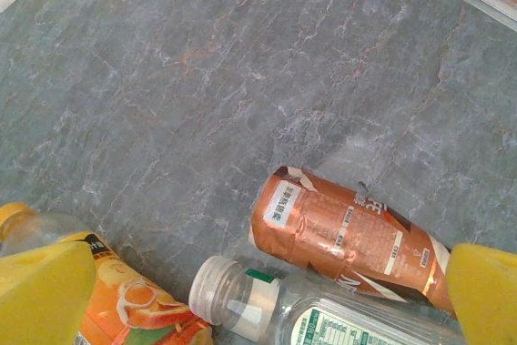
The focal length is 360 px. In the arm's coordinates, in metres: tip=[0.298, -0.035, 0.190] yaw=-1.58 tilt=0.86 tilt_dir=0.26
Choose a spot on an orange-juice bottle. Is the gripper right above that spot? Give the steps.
Orange-juice bottle: at (131, 312)
Where the gripper would land: (333, 259)
Offset right in the image ≈ -0.128 m
Offset up in the image ≈ -0.032 m
Image right, in the arm's axes = (cos(yaw), sin(yaw)) = (cos(-1.58), sin(-1.58)) = (-0.009, -1.000)
Image up, in the arm's axes = (-sin(yaw), cos(yaw)) = (1.000, -0.009)
Move = offset right × image right + offset up × image up = -0.128 × (-0.009, -1.000) + (-0.032) × (1.000, -0.009) = (-0.031, 0.128) m
Target = tip + move = (0.298, -0.035) + (-0.031, 0.128) = (0.267, 0.093) m
Length of the move = √((-0.031)² + 0.128²) = 0.132 m
Lined up (within 0.02 m)? 0.132 ≥ 0.02, so no
